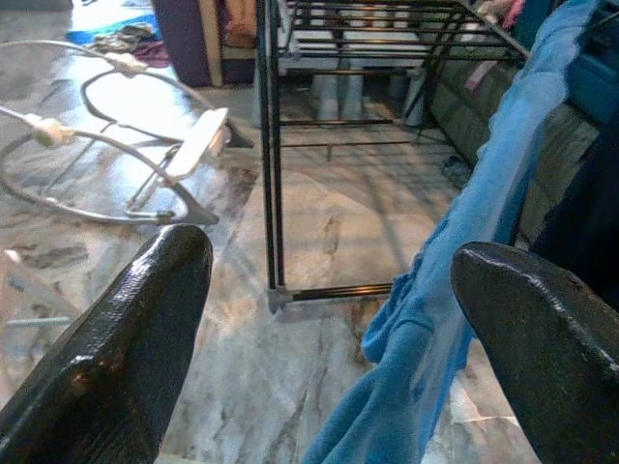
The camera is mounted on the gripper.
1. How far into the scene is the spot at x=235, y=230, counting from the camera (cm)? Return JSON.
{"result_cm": 103.7}
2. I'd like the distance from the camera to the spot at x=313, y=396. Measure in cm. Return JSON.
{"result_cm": 77.0}
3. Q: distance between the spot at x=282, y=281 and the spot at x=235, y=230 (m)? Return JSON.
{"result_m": 0.255}
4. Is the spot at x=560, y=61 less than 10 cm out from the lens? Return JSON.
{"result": false}
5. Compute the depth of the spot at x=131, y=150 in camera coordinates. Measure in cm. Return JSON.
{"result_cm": 87.7}
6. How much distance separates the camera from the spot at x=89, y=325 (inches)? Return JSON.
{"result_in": 2.4}
